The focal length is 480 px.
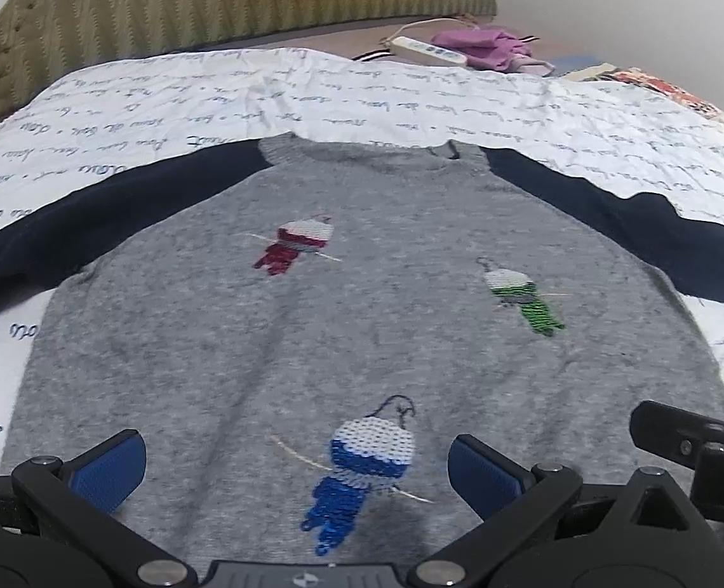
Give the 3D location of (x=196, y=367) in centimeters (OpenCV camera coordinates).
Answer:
(-7.9, 3.5, 21.5)

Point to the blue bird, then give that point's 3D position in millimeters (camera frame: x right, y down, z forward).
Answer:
(360, 470), at (0, 73, 186)

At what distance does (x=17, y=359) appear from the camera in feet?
0.678

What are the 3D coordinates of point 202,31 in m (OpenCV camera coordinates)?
(-0.345, -0.613, 0.923)

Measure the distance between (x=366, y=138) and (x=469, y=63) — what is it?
2.228 feet

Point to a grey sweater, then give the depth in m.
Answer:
[360,331], 0.248 m

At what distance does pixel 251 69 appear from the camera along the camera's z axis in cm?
62.7

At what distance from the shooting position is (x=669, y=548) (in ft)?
0.188

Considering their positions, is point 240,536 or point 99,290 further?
point 99,290

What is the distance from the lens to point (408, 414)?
210 mm

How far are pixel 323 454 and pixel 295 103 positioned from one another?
446 mm

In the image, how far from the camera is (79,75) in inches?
23.80

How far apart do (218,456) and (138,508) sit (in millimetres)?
41

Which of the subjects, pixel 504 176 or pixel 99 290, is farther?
pixel 504 176

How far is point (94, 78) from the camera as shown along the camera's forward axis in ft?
1.948

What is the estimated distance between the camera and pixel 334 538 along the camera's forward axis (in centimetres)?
16.3

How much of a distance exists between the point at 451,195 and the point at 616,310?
16.3 cm

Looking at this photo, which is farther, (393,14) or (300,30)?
(393,14)

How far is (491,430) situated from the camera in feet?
0.674
